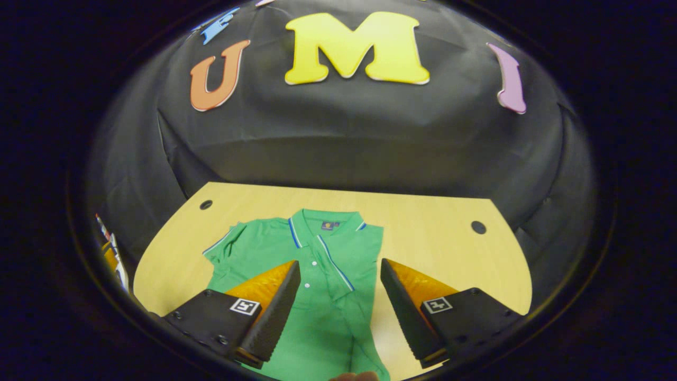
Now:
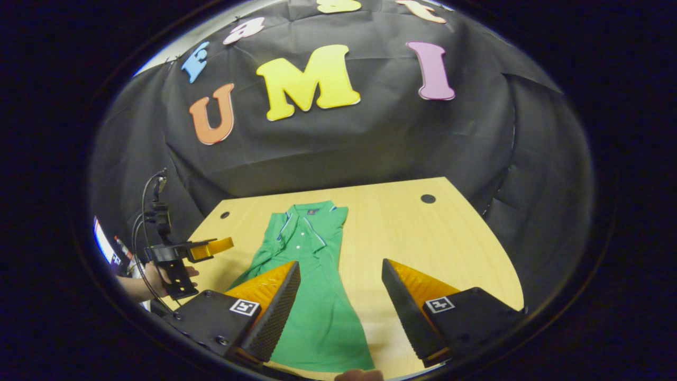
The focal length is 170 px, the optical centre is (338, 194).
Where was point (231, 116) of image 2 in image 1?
[236, 76]
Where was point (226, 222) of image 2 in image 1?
[207, 215]
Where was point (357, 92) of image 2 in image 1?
[426, 70]
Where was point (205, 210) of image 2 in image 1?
[188, 193]
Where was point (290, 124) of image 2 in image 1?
[318, 92]
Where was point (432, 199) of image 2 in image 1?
[483, 228]
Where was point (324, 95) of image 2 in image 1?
[378, 62]
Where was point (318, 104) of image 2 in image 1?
[366, 72]
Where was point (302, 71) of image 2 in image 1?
[352, 29]
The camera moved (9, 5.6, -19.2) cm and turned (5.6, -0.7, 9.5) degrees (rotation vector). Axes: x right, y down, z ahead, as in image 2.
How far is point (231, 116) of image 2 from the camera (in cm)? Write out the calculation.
Match in image 1: (236, 76)
Lens distortion: too large to triangulate
Estimated depth ≈ 54.7 cm
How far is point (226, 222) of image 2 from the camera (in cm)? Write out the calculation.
Match in image 1: (207, 215)
Lens distortion: too large to triangulate
Estimated depth ≈ 58.3 cm
